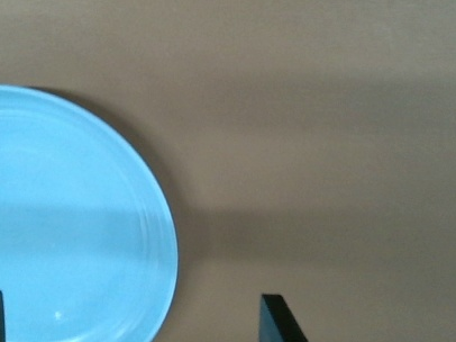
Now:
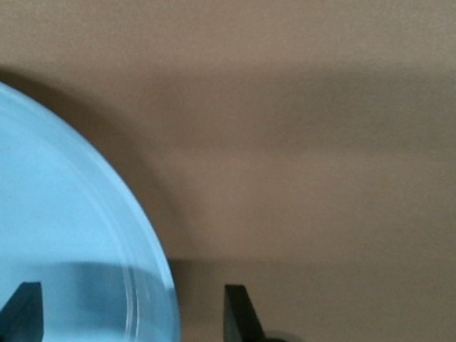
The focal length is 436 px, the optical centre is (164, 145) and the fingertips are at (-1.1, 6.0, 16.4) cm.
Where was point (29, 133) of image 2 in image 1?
[83, 131]
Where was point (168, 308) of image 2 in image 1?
[170, 241]
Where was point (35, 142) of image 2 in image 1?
[86, 137]
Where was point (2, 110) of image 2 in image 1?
[67, 118]
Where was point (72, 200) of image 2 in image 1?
[107, 173]
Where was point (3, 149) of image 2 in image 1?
[65, 142]
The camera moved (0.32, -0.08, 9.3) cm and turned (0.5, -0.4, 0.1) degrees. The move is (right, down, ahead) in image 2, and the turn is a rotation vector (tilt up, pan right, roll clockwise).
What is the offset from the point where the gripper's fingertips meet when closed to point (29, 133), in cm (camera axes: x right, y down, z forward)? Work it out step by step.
In image 1: (83, 131)
Lens distortion: small
Without the rotation = (83, 131) rotated by (-0.5, 0.4, -0.1) degrees = (86, 135)
Parallax in x = 86 - 29 = 57 px
Pixels from centre = 86 - 164 = -78 px
Depth = (focal length × move right - pixels from centre × move ahead) / parallax = (436 × 0.32 - (-78) × 9.3) / 57 = (139.52 - (-725.4)) / 57 = 864.92 / 57 = 15.2 cm
Right of the camera = (x - centre x) × depth / focal length = (29 - 164) × 15.2 / 436 = -4.7 cm
Down from the camera = (y - centre y) × depth / focal length = (133 - 145) × 15.2 / 436 = -0.4 cm
From the fingertips = (right, down, depth) - fingertips = (-4.7, -0.4, 15.2) - (-1.1, 6.0, 16.4) = (-3.6, -6.4, -1.2) cm
Between the fingers? no
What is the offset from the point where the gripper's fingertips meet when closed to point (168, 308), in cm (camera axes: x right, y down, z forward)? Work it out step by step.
In image 1: (170, 241)
Lens distortion: small
Without the rotation = (170, 241) rotated by (-0.5, 0.4, -0.1) degrees = (173, 245)
Parallax in y = 245 - 308 = -63 px
Pixels from centre = 245 - 145 = 100 px
Depth = (focal length × move down - pixels from centre × move ahead) / parallax = (436 × (-0.08) - 100 × 9.3) / (-63) = (-34.88 - 930) / (-63) = -964.88 / (-63) = 15.3 cm
Right of the camera = (x - centre x) × depth / focal length = (168 - 164) × 15.3 / 436 = 0.1 cm
Down from the camera = (y - centre y) × depth / focal length = (308 - 145) × 15.3 / 436 = 5.7 cm
From the fingertips = (right, down, depth) - fingertips = (0.1, 5.7, 15.3) - (-1.1, 6.0, 16.4) = (1.2, -0.3, -1.1) cm
Between the fingers? yes
